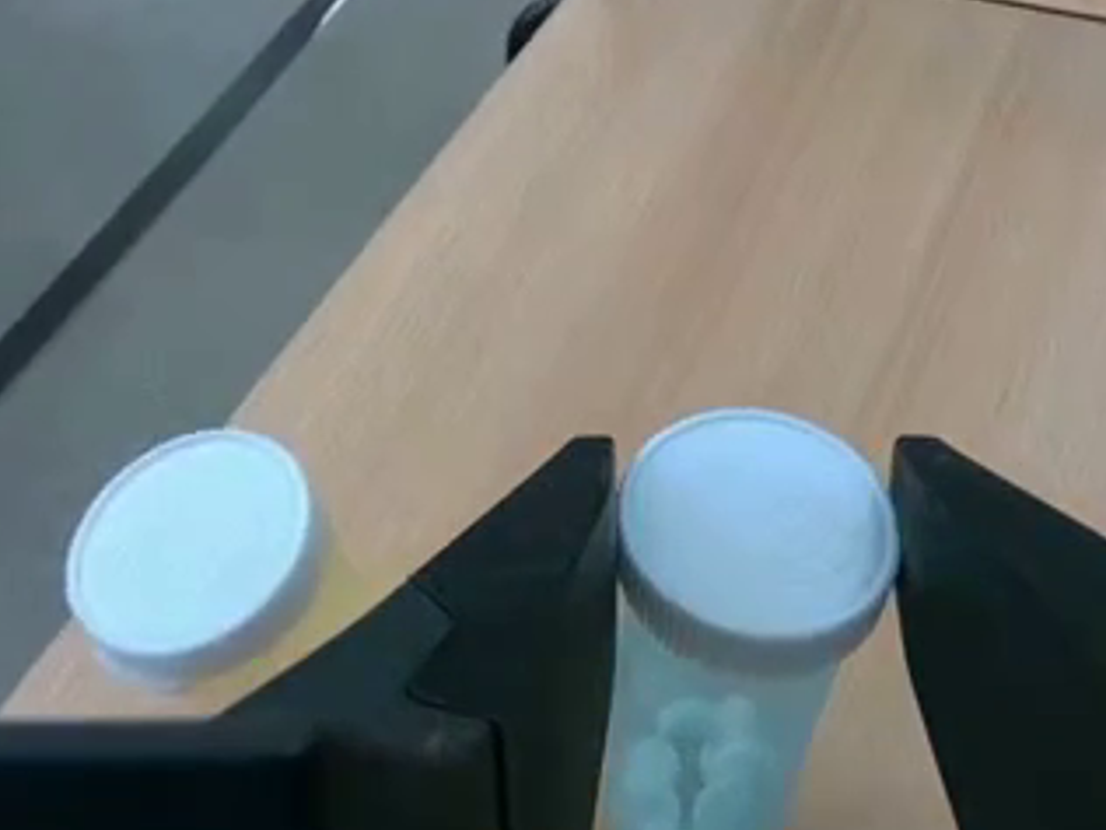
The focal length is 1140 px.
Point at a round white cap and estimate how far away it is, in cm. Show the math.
Pixel: (757, 509)
Opposite edges: (759, 411), (759, 670)
Apparent size = 670 - 411 = 259 px
True size: about 2.4 cm
Depth = focal length * true size / apparent size = 1140 * 2.4 / 259 = 10.6 cm
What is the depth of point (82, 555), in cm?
11.9
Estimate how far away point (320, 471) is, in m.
0.19
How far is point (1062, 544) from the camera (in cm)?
8.1
